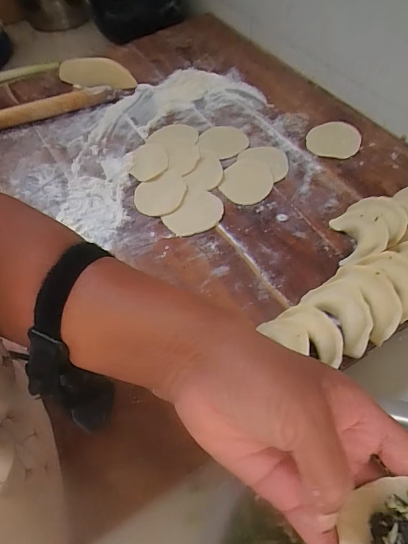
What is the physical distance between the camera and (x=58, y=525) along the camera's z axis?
0.275 metres

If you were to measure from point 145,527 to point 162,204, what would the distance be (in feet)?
1.136

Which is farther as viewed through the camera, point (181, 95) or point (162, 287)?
point (181, 95)

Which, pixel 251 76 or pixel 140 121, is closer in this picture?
pixel 140 121

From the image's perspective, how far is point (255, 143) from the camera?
54.4 cm

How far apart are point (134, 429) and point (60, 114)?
51.0 cm

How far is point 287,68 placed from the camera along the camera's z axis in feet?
2.084

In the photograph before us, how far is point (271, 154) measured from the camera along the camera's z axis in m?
0.523

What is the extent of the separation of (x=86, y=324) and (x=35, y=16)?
95.9 cm

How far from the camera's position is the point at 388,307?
1.163ft

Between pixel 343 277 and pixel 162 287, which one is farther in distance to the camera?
pixel 343 277

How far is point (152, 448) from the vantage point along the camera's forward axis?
329 millimetres

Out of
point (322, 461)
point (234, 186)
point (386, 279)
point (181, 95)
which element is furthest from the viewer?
point (181, 95)

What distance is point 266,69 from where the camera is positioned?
2.148 ft

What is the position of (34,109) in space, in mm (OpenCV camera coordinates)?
(-276, -265, 601)

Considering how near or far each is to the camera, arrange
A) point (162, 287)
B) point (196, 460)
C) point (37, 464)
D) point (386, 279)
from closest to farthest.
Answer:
point (162, 287) < point (37, 464) < point (196, 460) < point (386, 279)

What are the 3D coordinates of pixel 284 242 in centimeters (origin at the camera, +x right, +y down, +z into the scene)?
(9.5, -3.4, 43.5)

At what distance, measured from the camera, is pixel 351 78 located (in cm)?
55.5

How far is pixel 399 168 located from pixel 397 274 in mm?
198

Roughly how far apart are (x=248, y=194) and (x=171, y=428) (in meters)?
0.294

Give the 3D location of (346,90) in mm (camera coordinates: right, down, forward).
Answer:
(220, -281, 573)

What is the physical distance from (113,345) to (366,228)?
0.321m

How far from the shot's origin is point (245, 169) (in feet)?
1.663
